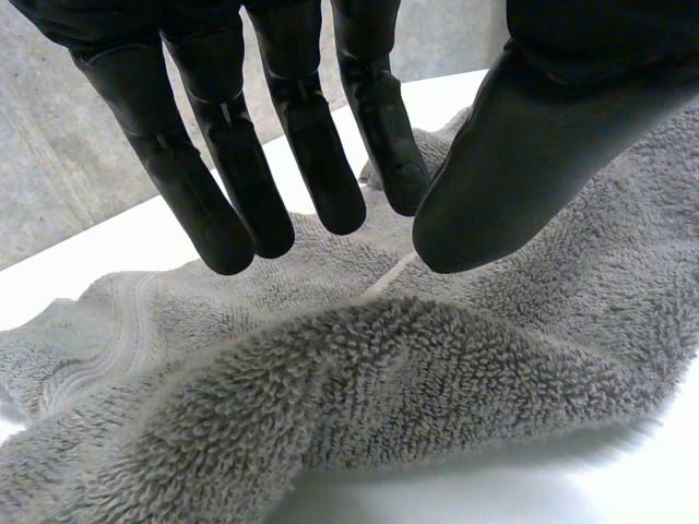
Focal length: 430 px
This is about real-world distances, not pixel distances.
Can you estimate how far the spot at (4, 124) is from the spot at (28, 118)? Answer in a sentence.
The segment joining the spot at (28, 118) and the spot at (4, 124) has a length of 2.7 cm.

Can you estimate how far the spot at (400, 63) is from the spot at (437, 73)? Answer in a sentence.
The segment joining the spot at (437, 73) and the spot at (400, 63) has a length of 13.7 cm.

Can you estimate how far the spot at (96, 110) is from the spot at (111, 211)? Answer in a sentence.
The segment joining the spot at (111, 211) and the spot at (96, 110) has a length of 13.8 cm.

